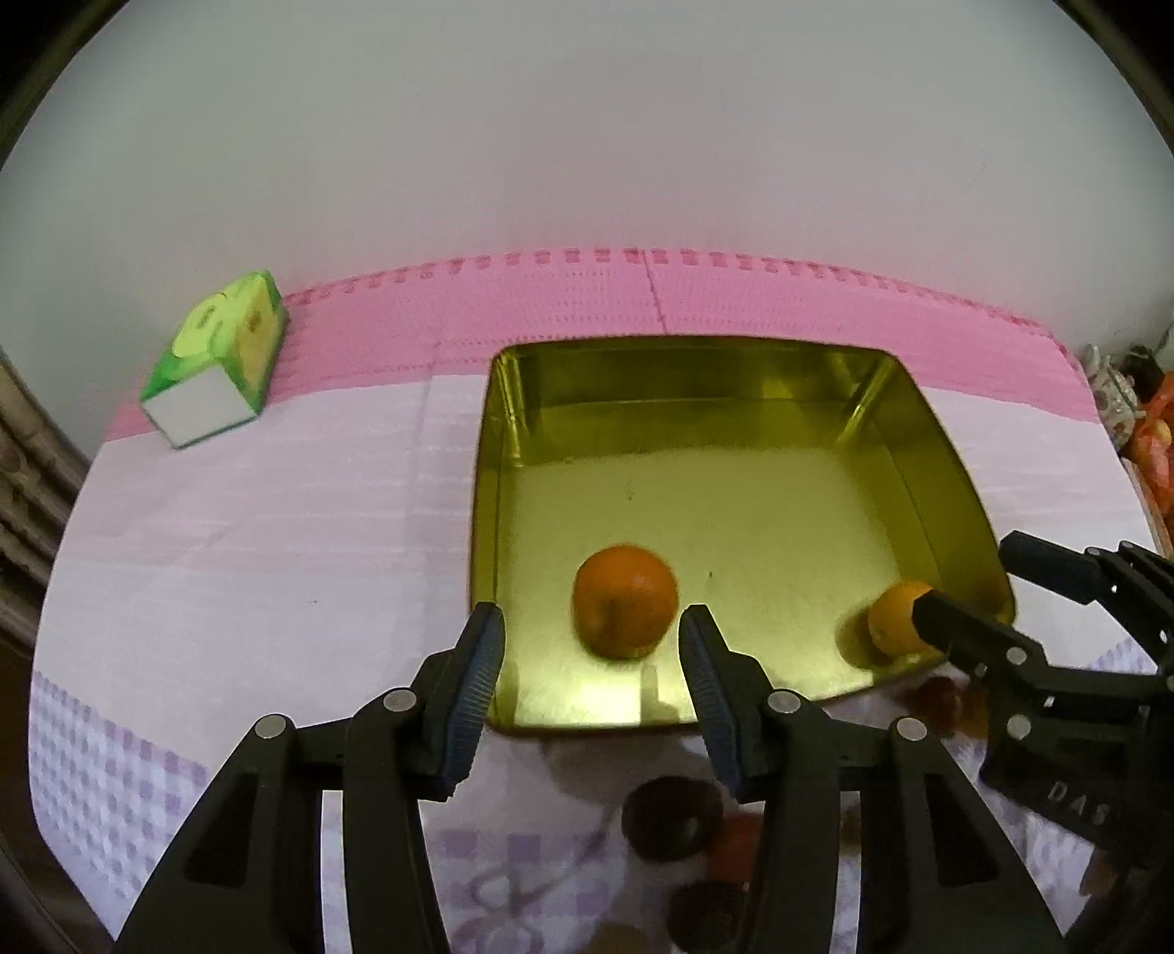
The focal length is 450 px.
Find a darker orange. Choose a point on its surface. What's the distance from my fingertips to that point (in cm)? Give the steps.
Where the fingertips would meet: pixel (588, 614), depth ≈ 13.1 cm
Darker orange: pixel (626, 600), depth ≈ 15.8 cm
Forward = object depth - fingertip depth = 15.8 - 13.1 = 2.7 cm
Right of the fingertips ≈ 1.4 cm
Down from the fingertips ≈ 0.2 cm
Distance = √(forward² + right² + down²) = √(2.7² + 1.4² + 0.2²) = 3.0 cm
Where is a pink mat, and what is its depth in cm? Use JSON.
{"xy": [661, 301], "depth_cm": 30.9}
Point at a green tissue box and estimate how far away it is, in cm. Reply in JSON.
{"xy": [217, 360], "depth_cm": 21.2}
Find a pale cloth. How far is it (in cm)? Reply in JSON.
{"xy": [243, 514], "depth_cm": 21.4}
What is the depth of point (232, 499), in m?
0.221
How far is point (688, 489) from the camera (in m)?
0.222
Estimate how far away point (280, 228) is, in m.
0.287
